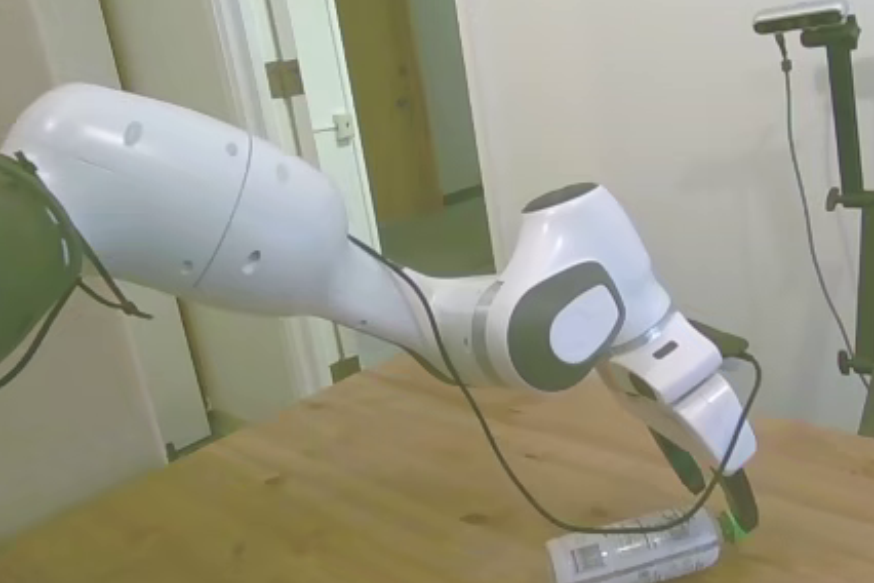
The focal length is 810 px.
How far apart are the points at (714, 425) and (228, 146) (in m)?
0.410
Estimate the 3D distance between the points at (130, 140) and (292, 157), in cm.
9.3
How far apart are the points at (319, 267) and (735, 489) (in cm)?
41.6
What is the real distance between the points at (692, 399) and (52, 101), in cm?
47.5
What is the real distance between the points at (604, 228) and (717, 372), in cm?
14.7
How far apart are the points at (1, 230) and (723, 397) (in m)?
0.492
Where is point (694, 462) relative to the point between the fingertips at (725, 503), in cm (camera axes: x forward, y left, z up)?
3.0, 2.4, 3.1
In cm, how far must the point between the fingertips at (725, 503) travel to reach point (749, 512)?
5.3
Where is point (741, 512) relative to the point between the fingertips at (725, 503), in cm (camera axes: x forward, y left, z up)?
-5.6, -0.2, 1.0
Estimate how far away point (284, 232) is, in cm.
47.4
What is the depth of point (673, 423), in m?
0.696
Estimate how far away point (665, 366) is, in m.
0.647
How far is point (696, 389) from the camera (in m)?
0.647
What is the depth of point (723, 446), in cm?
64.1
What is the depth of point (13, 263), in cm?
36.5
